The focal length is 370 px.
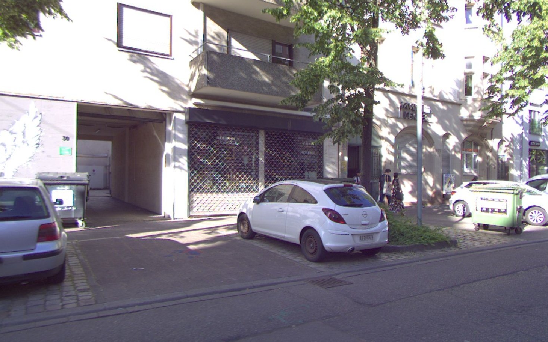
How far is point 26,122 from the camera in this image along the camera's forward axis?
9727 millimetres

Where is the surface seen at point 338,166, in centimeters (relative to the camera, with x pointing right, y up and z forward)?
(275, 20, 1600)

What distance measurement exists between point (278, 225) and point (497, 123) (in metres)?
20.9

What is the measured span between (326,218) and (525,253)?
14.0 feet

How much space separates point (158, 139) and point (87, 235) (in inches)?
219

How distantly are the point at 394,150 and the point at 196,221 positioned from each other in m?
11.3

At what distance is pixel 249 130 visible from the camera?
44.8ft

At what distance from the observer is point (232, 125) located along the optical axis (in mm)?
13141

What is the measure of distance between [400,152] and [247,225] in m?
12.5

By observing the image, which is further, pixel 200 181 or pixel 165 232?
pixel 200 181

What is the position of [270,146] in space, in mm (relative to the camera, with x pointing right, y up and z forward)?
(-168, 902, 14068)

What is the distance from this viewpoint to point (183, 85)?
12232 mm

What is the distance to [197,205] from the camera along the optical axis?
40.9 ft

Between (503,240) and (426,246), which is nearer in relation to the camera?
(426,246)

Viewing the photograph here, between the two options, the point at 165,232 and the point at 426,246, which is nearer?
the point at 426,246

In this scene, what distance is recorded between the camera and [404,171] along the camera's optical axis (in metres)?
18.8

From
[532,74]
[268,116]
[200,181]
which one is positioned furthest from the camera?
[532,74]

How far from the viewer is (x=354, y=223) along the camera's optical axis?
682cm

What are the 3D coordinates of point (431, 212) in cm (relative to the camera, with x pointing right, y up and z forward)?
(634, -160, 1530)

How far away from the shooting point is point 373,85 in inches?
398

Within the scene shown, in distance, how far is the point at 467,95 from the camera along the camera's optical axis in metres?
20.8

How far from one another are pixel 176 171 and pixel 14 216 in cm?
784

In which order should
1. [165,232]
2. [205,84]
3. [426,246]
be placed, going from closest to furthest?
[426,246]
[165,232]
[205,84]
